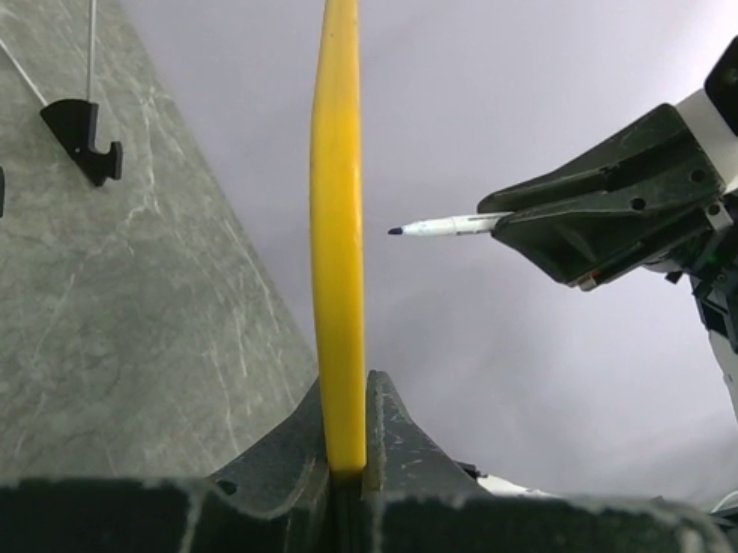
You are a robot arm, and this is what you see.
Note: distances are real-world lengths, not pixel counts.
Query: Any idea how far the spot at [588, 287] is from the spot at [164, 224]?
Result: 40.1 centimeters
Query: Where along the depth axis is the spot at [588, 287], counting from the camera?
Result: 35.2 centimeters
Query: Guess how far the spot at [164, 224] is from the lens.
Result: 57.4 centimeters
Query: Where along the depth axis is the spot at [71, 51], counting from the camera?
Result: 58.0 centimeters
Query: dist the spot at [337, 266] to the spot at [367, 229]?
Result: 68.9 centimeters
